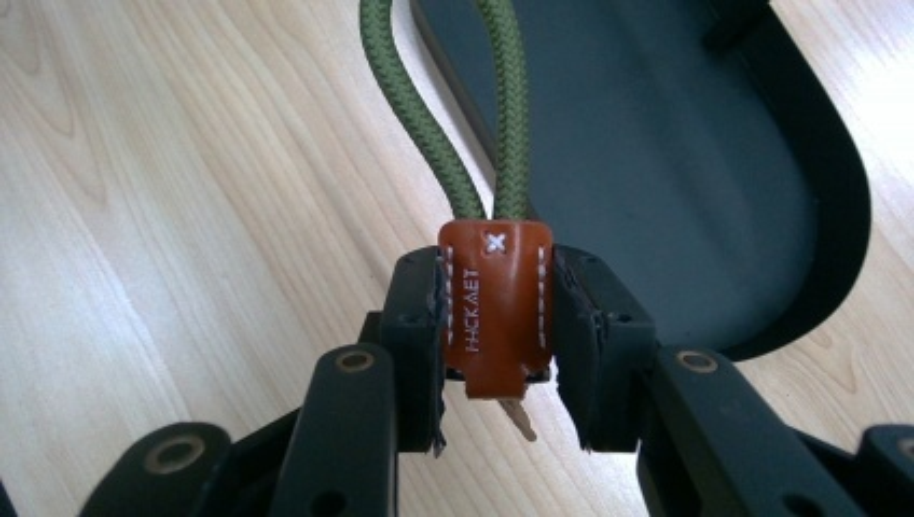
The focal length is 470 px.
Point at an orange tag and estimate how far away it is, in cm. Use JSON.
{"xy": [496, 253], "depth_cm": 9.5}
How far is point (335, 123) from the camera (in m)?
0.245
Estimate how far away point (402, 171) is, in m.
0.243
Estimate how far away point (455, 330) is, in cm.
9.6
